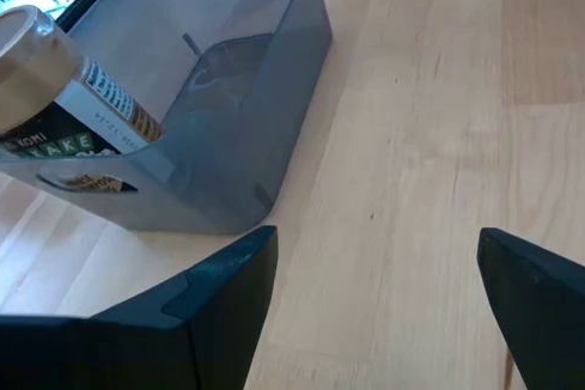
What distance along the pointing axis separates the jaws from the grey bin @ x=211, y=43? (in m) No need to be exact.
0.25 metres ahead.
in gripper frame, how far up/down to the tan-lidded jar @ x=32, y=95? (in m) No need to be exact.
The gripper should go 0.03 metres up.
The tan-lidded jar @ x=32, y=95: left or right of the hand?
That's left.
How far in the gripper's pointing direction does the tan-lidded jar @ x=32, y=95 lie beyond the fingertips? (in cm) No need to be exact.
6 centimetres from the fingertips.
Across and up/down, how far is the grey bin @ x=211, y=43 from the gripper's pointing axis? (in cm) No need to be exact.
Shift 11 centimetres to the left and 5 centimetres up.
